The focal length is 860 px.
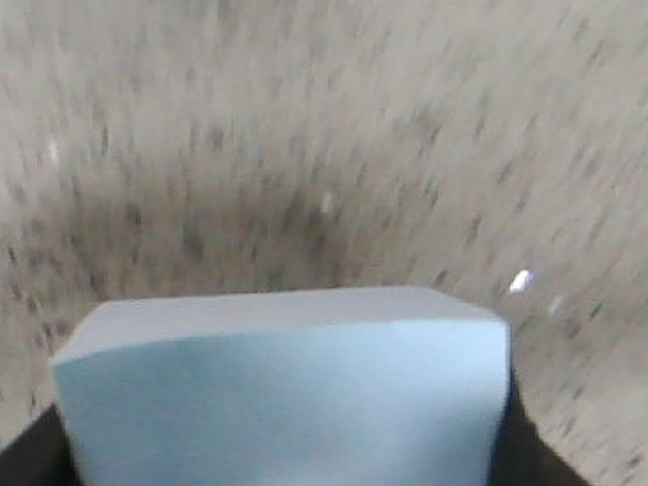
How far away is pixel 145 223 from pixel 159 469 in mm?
110

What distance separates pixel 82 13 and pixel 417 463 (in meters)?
0.143

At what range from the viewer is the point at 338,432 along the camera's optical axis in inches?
4.02

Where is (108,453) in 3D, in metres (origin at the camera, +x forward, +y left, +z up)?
(0.099, 0.025, -0.024)

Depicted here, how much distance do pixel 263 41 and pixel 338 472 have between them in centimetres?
12.8

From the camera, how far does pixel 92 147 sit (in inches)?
7.94

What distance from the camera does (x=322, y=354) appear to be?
10.1cm

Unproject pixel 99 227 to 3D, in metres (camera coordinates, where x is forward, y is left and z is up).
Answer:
(0.202, 0.053, 0.004)

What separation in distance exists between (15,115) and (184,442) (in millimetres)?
126

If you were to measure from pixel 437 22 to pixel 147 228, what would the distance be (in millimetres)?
84

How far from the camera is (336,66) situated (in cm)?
20.7

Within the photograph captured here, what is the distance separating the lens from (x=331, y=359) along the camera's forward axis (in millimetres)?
101

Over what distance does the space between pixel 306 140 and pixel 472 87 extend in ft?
0.137

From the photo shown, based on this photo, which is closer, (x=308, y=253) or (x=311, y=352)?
(x=311, y=352)

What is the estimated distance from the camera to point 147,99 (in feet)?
0.666

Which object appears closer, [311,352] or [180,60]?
[311,352]

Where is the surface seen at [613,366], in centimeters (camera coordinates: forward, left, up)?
(21.2, -7.0, -3.0)

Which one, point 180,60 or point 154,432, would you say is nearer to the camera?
point 154,432

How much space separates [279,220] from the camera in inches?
8.10

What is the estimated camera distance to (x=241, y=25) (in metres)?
0.205

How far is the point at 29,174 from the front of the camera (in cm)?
20.0
